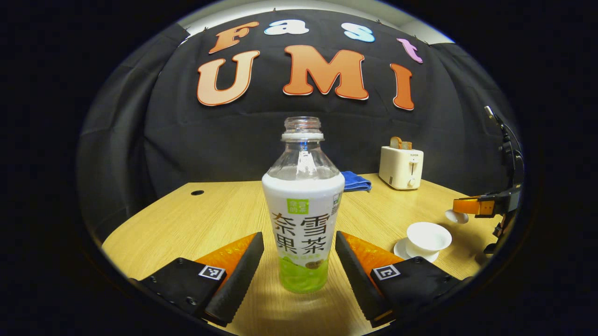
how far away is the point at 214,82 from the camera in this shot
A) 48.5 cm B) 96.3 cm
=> A
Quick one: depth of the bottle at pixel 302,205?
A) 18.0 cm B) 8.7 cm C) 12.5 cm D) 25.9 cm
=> B
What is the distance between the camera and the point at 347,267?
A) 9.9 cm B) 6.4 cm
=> A
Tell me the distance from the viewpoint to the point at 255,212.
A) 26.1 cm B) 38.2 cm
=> B
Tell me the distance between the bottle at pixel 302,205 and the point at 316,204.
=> 0.8 cm
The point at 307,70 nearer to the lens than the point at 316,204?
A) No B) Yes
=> A
